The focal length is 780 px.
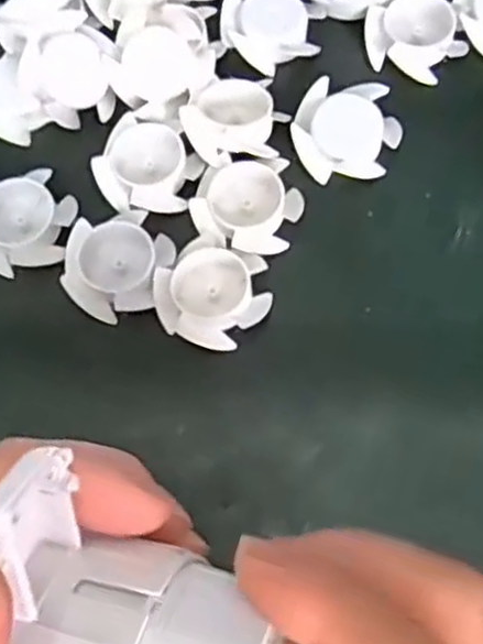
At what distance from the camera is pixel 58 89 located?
311mm

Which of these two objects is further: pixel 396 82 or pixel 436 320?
pixel 396 82

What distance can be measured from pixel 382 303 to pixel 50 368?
125 mm

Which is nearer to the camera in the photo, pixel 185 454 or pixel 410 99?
pixel 185 454

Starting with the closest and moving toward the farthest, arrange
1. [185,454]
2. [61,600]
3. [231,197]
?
[61,600], [185,454], [231,197]

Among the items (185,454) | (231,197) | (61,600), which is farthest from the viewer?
(231,197)

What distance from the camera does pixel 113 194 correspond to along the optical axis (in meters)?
0.306

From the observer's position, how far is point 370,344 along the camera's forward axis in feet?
0.920

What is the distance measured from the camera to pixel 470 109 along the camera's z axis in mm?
312

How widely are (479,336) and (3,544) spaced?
0.629 feet

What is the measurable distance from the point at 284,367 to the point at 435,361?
5.4cm

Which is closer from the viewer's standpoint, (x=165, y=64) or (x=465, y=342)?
(x=465, y=342)

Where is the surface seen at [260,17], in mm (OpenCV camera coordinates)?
(8, -122, 322)

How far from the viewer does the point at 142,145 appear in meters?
0.308

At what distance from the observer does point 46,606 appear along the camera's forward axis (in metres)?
0.151

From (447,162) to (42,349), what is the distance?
170 millimetres

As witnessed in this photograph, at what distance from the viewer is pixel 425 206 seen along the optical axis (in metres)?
0.300

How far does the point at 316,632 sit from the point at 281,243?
0.175 meters

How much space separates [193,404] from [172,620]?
131 millimetres

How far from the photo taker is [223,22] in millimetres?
326

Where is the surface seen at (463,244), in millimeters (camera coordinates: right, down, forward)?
(84, -29, 293)

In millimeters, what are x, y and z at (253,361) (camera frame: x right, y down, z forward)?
(4, 14, 281)

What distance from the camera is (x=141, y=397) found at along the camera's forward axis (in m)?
0.283
